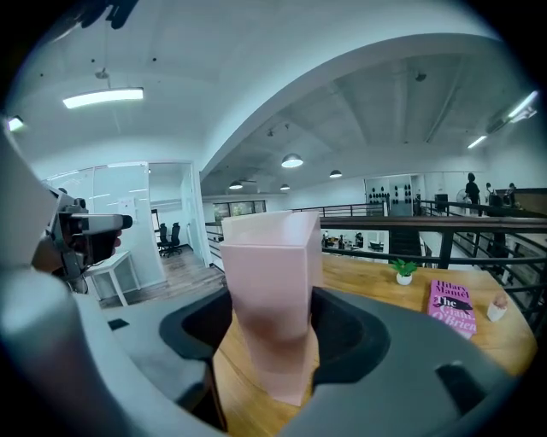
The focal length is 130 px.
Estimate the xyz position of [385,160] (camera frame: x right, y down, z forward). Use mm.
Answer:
(4564, -2550, 3882)

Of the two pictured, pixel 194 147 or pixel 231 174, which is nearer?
pixel 194 147

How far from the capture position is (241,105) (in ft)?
3.967

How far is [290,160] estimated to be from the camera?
265.2 cm

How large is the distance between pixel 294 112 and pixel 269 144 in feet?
5.155

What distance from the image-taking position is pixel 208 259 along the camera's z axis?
259.9cm

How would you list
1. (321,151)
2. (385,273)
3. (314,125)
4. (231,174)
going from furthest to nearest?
(231,174), (321,151), (314,125), (385,273)

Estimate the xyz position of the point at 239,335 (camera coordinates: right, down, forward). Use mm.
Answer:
(-90, 313, 289)

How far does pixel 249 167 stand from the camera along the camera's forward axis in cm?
588.0

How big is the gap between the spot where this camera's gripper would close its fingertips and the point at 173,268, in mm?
3672

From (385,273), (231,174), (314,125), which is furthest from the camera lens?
(231,174)

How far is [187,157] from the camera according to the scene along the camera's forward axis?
7.338ft

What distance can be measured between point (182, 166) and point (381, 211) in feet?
24.923

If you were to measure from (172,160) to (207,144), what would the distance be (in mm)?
782

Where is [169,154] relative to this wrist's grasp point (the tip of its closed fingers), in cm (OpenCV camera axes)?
(-203.7, -144.2, 189.0)

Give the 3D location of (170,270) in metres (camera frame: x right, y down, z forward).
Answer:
(-2.380, 1.097, 2.475)

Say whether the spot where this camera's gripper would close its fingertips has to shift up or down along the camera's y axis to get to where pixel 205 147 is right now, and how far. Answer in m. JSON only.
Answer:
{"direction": "up", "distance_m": 1.617}

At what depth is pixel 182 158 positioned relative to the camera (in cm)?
217.3

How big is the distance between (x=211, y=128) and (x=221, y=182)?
11.729ft

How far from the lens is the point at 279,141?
12.646 ft

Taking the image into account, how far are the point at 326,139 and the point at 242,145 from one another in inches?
116.20

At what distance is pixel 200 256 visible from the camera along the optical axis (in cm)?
275.2

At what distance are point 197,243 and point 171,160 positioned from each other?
6.093 ft

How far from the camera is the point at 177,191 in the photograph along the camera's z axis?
434.7cm

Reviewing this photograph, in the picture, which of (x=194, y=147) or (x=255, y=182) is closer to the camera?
(x=194, y=147)

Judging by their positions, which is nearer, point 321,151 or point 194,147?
point 194,147

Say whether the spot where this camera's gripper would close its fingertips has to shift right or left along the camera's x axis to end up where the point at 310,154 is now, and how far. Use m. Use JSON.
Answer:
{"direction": "right", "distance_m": 1.672}
